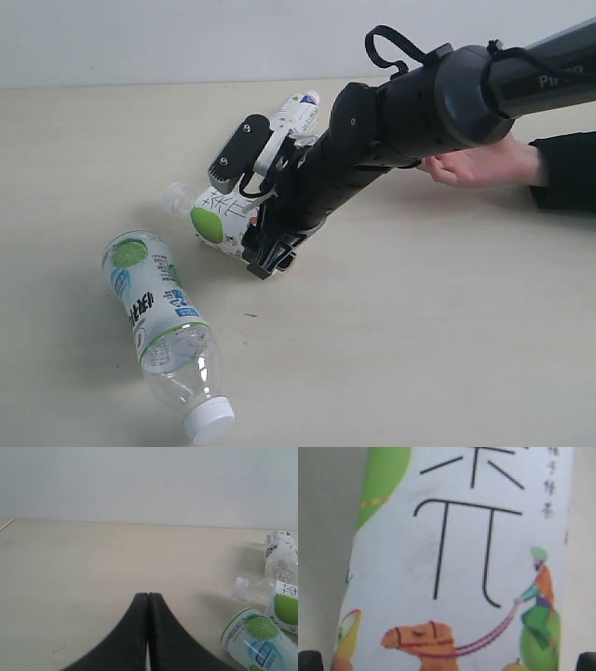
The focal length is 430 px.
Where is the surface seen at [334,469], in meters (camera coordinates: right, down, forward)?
(-0.045, -0.035, 0.172)

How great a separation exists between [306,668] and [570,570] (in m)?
0.11

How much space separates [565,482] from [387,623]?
62mm

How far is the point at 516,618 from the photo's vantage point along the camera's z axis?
104 mm

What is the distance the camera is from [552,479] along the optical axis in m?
0.12

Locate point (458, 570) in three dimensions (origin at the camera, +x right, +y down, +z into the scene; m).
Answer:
(0.003, 0.003, 0.103)

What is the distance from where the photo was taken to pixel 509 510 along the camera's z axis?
4.28 inches

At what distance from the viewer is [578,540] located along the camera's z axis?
0.18 m

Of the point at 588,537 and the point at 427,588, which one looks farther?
the point at 588,537

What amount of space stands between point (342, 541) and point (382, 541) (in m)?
0.06

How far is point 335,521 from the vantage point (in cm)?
16.8

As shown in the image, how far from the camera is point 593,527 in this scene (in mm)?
180

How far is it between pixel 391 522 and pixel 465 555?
21 millimetres

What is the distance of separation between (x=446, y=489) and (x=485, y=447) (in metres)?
0.01

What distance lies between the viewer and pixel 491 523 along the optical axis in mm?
107

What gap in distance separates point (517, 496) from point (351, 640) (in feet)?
0.18

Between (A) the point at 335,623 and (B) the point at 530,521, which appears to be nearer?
(B) the point at 530,521

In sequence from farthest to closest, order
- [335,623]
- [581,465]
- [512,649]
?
[581,465]
[335,623]
[512,649]

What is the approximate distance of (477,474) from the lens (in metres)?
0.11

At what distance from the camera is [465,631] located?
0.329ft

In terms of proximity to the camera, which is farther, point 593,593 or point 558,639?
point 593,593

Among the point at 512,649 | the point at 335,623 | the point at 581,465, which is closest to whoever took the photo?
the point at 512,649

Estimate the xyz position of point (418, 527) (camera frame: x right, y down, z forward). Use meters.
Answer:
(-0.007, -0.008, 0.106)
